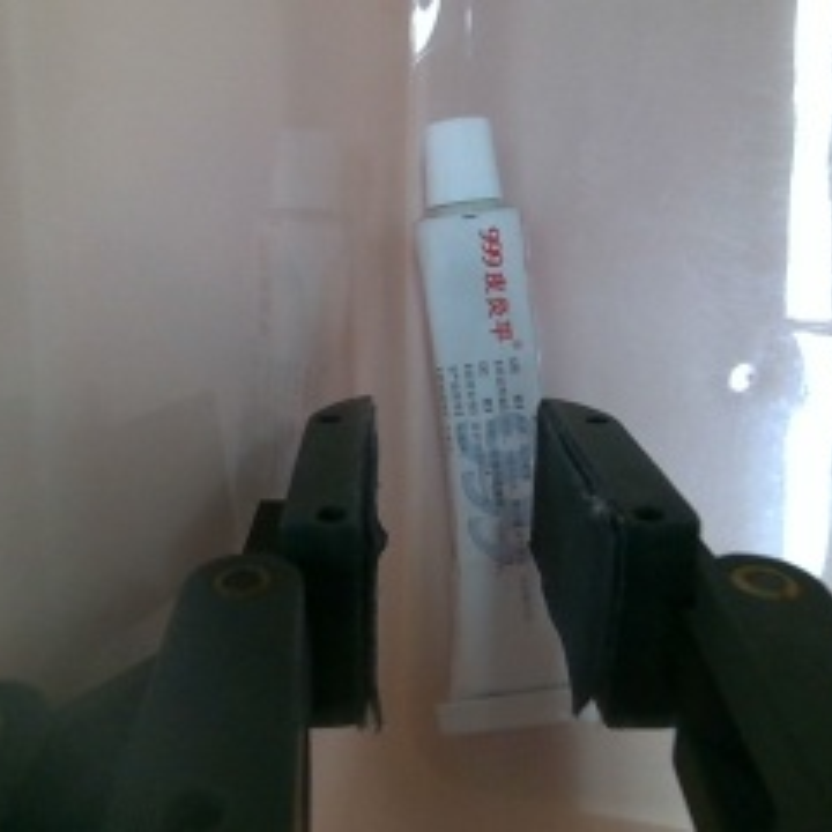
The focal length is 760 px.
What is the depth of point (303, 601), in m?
0.07
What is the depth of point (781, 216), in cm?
14.7
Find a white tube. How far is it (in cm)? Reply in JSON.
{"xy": [511, 695], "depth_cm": 16.1}
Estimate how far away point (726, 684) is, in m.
0.06
